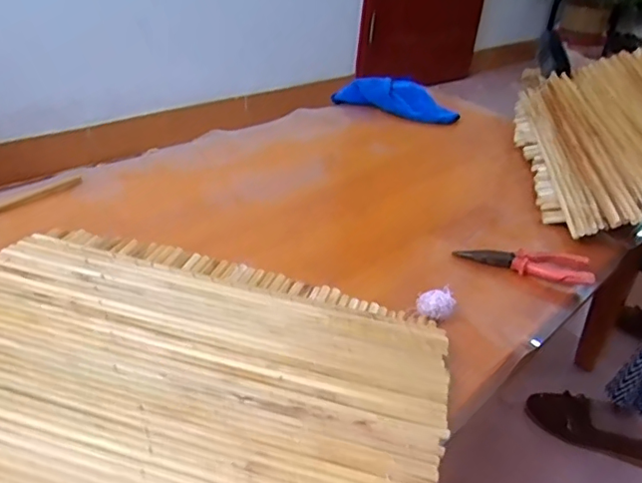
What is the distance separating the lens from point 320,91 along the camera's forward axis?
190.8 cm

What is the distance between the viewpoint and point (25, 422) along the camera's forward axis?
40.7 centimetres

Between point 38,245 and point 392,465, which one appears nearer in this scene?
point 392,465

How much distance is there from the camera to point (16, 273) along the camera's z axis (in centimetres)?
53.8

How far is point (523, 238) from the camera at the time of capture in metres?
0.695

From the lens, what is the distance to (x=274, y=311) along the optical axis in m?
0.530

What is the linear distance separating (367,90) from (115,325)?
28.14 inches

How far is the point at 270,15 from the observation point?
2072 millimetres

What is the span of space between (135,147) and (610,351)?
1451 millimetres

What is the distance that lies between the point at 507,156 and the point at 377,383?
1.981 ft

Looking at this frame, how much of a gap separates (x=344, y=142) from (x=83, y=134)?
3.575ft

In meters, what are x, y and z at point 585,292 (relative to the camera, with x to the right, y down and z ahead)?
(0.293, 0.057, 0.622)

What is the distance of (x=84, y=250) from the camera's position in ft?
1.888

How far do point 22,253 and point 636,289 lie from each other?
1.119 meters

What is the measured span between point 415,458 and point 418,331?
0.462 feet

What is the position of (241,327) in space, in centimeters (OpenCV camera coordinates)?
(-7.2, 7.8, 51.0)

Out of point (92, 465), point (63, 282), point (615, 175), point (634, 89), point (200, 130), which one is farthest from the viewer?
point (200, 130)

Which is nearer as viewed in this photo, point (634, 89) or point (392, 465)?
point (392, 465)

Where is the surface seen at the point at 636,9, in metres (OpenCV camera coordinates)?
(1.306, -0.959, 2.324)

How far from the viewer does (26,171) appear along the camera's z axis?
1661 millimetres

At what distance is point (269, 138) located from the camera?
0.882m

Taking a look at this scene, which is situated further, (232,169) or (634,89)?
(634,89)

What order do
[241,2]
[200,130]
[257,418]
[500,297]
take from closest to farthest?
[257,418], [500,297], [200,130], [241,2]
